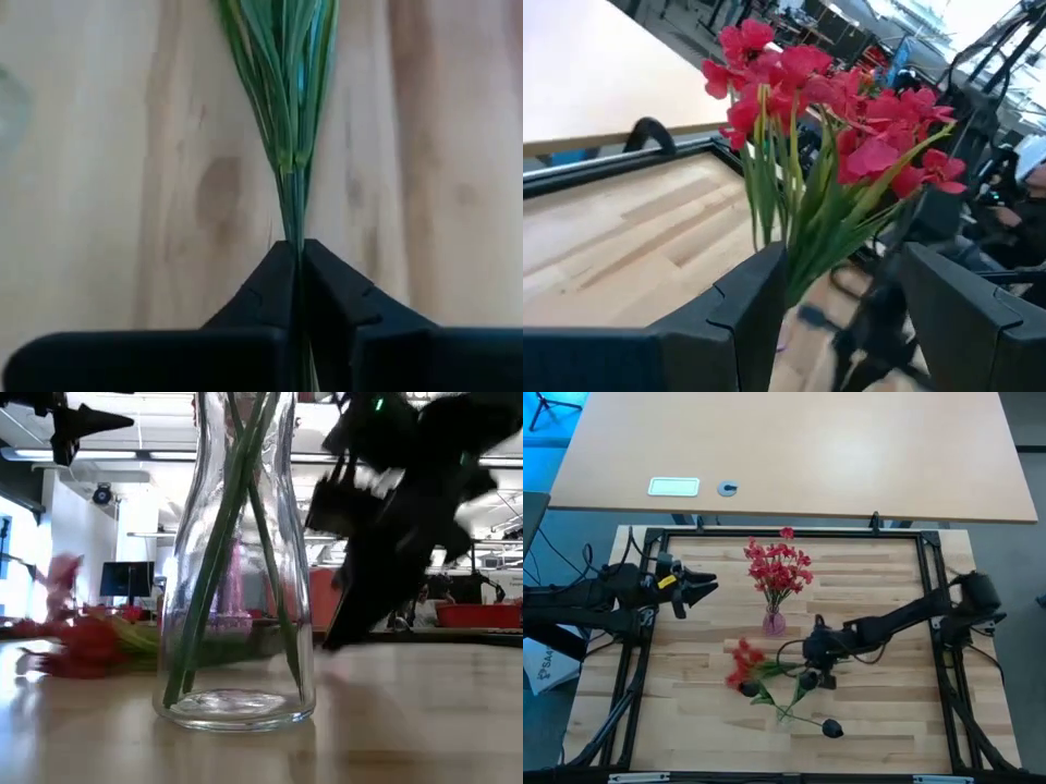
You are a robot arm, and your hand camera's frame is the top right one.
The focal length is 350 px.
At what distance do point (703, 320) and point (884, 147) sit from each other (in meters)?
0.138

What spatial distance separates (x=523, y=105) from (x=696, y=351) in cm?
70.2

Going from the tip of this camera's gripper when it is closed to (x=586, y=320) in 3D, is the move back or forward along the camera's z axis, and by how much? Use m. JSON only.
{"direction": "forward", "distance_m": 0.261}

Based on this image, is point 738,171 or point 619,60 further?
point 619,60

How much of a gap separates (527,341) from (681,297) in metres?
0.441

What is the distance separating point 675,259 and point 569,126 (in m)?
0.313

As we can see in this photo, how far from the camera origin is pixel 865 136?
0.583 feet

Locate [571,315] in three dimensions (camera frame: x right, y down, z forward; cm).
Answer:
(-21.0, 11.9, 36.7)

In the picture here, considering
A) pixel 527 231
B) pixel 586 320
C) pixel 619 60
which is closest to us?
pixel 586 320

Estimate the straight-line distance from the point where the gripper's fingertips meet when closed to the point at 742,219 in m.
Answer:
0.563

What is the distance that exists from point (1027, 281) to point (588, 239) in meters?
0.748

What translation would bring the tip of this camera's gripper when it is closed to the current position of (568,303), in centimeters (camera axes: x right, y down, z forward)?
(-23.8, 8.9, 26.6)

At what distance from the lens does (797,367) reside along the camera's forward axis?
0.456m

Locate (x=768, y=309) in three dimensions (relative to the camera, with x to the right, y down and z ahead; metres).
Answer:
(-0.003, 0.026, 0.082)

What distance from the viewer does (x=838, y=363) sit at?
1.347ft

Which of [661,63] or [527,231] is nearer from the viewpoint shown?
[527,231]

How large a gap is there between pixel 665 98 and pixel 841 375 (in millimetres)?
777

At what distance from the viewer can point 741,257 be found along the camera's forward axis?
576 mm

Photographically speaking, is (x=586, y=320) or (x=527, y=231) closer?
(x=586, y=320)

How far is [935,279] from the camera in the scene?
7.8 cm

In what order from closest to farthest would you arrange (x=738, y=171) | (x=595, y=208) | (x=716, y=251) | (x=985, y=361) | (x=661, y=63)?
(x=985, y=361), (x=595, y=208), (x=716, y=251), (x=738, y=171), (x=661, y=63)

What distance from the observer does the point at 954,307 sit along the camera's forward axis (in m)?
0.069

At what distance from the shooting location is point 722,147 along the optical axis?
0.821 metres

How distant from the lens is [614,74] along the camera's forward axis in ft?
2.863

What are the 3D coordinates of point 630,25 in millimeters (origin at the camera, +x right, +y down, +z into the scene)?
(-522, -581, 1249)

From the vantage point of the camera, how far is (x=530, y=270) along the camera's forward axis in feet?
1.252

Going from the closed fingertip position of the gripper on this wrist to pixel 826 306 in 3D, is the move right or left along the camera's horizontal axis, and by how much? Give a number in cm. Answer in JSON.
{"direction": "right", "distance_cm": 5.1}
